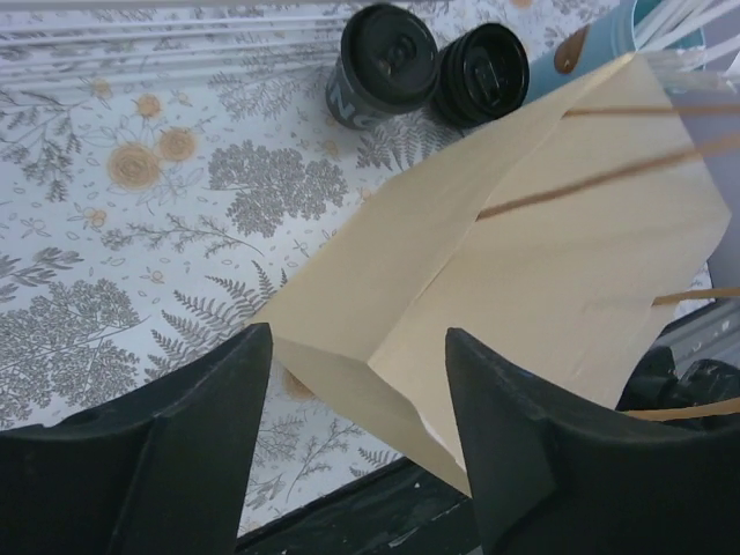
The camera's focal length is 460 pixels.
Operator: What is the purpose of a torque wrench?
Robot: A torque wrench is used to tighten a fastener to a specified torque.
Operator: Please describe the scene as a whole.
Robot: Two dark gripper fingers extend into the view from the bottom, with a tan paper bag between and beyond them. The surface beneath has a pale covering printed with grey plants and orange flowers. Along the top are long white rods, dark lidded cups and a light blue container holding white sticks.
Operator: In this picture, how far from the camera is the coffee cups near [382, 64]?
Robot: 35.9 centimetres.
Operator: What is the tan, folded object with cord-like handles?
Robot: It is a paper bag.
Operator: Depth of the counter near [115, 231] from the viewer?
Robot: 37.3 centimetres.
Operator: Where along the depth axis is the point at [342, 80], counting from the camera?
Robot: 38.0 centimetres.
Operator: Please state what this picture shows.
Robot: The picture shows a paper bag with twisted handles near a dark gripper, above a surface with a botanical print on which cups and other items rest.
